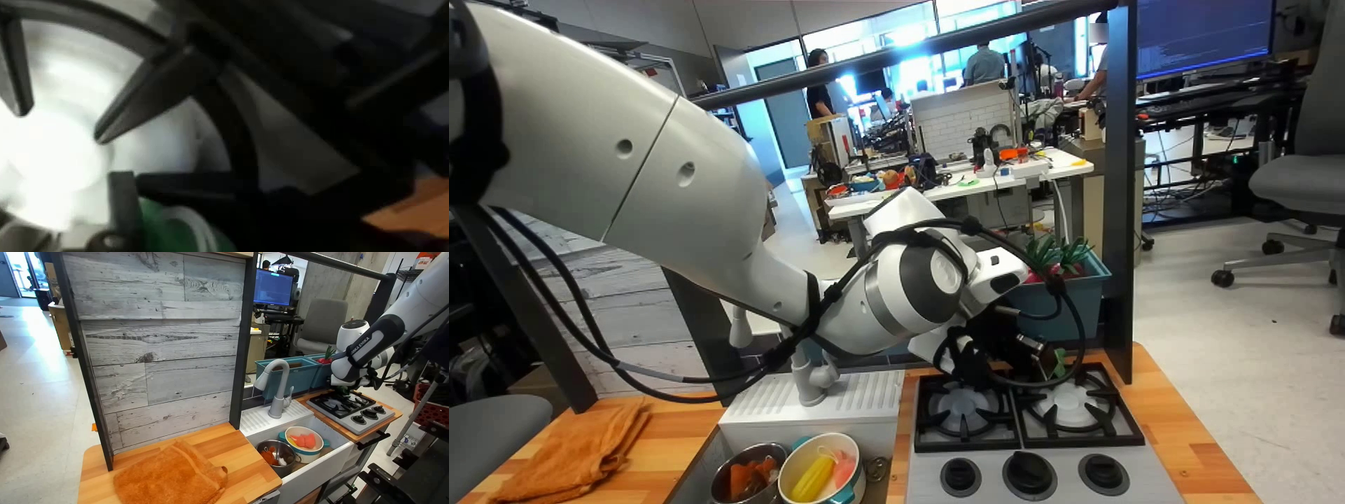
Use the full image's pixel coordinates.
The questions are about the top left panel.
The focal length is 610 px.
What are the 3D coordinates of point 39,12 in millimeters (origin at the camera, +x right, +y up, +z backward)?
(-40, 25, -131)

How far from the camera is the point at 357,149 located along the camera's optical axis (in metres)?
0.150

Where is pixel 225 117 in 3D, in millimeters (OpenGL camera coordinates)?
(0, 2, -147)

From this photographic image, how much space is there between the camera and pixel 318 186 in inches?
6.77

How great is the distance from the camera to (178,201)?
0.509 ft

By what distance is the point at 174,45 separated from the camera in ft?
0.438

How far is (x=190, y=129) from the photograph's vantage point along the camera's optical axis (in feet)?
0.535

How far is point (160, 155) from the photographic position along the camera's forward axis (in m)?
0.163

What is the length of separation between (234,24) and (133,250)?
0.052 meters

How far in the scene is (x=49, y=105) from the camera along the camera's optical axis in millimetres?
153

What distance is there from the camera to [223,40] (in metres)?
0.134

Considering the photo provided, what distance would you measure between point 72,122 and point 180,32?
0.041 metres

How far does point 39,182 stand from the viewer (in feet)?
0.571

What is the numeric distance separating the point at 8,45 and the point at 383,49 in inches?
3.15

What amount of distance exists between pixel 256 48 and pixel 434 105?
4.6cm

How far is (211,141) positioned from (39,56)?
5.1 cm

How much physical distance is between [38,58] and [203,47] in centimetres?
4.3

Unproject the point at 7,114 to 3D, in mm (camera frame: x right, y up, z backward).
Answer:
(-58, 3, -157)
